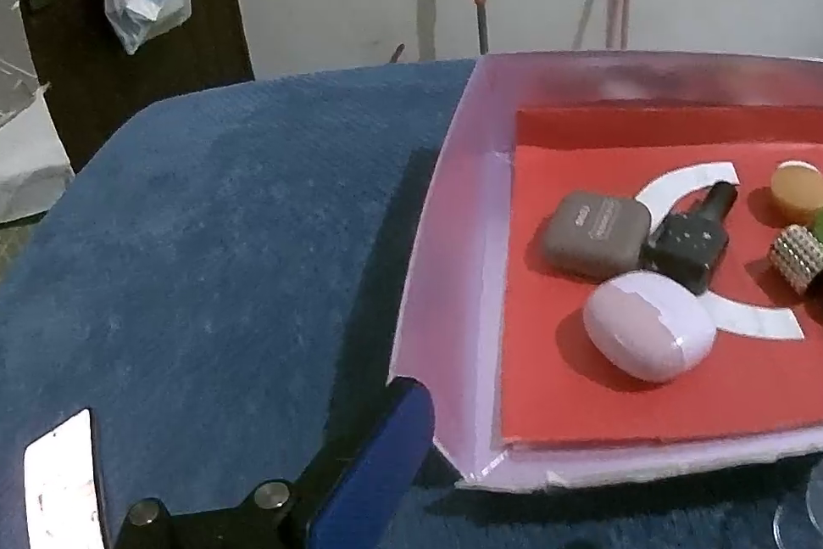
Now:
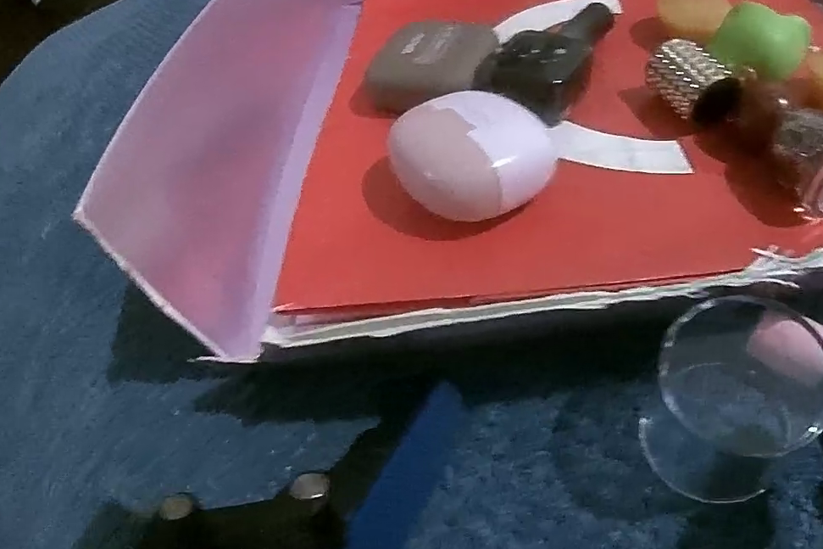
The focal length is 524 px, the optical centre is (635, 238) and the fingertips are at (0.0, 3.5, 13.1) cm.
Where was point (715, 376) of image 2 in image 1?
out of view
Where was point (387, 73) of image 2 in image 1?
[563, 242]
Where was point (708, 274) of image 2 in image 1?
[819, 419]
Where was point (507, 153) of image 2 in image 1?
[684, 331]
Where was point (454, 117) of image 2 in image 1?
[643, 302]
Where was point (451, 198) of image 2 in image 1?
[643, 364]
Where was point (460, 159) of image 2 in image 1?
[652, 337]
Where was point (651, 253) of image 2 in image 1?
[781, 404]
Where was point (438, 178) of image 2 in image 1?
[634, 349]
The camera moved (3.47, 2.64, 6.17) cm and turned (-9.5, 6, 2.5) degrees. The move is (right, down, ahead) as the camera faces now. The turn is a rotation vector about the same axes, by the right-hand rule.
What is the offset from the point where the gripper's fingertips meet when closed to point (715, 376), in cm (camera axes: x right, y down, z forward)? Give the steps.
Same point in image 1: out of view, so can't triangulate
Depth: about 10.1 cm
Right of the camera: about 1.6 cm
Down from the camera: about 2.8 cm
Offset = (right, down, depth) - fingertips = (1.6, 2.8, 10.1) - (0.0, 3.5, 13.1) = (1.6, -0.7, -3.0) cm
Between the fingers? maybe
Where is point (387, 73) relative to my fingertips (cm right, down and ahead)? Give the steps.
Same point in image 1: (563, 242)
Lens distortion: too large to triangulate
Depth: about 17.6 cm
Right of the camera: about -9.4 cm
Down from the camera: about -6.2 cm
Offset = (right, down, depth) - fingertips = (-9.4, -6.2, 17.6) - (0.0, 3.5, 13.1) = (-9.4, -9.7, 4.5) cm
Between the fingers? no
